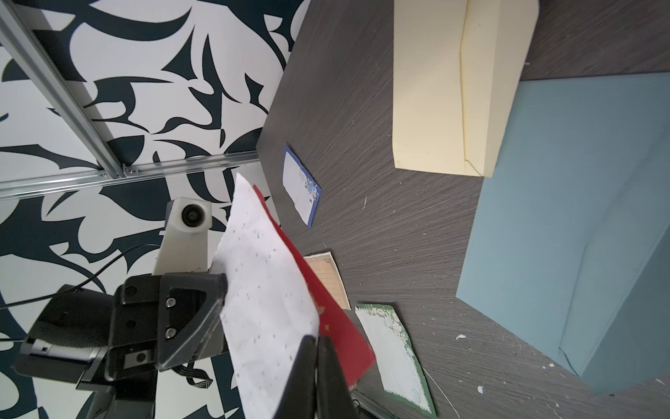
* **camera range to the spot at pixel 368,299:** 0.457 metres
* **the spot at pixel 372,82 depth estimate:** 0.331 metres
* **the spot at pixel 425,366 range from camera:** 0.375 metres
